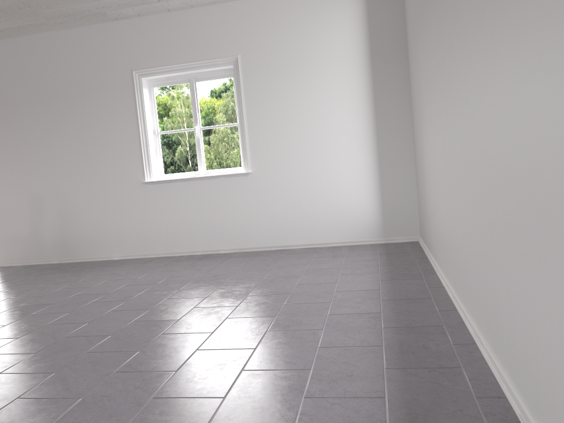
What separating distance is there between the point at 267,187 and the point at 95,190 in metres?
2.01

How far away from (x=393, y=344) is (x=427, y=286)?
1.06m

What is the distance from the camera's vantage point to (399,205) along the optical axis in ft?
16.4

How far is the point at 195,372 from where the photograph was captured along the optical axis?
7.07ft

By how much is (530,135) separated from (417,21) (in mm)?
2798

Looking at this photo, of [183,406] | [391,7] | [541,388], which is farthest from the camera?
[391,7]

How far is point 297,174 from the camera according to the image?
5151 millimetres

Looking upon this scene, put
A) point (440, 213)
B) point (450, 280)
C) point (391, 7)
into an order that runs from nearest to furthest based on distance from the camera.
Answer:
1. point (450, 280)
2. point (440, 213)
3. point (391, 7)

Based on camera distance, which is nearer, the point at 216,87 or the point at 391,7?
the point at 391,7

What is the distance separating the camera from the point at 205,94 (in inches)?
215

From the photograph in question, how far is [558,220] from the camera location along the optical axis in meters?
1.13

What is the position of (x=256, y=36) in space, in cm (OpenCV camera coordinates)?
(-27, -182, 509)

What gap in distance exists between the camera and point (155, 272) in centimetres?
458

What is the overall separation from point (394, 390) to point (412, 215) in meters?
3.36

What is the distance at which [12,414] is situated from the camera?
1905mm

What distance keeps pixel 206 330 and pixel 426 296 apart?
1.34 metres

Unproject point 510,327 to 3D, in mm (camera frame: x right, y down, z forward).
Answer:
(768, 390, 1643)

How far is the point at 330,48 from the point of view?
4.96 m

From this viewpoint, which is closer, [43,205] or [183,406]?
[183,406]

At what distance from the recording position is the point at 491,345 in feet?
6.47

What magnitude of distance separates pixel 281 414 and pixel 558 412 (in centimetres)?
87

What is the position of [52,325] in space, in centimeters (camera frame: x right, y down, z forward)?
(-146, 73, 311)

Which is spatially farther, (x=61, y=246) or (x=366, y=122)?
(x=61, y=246)
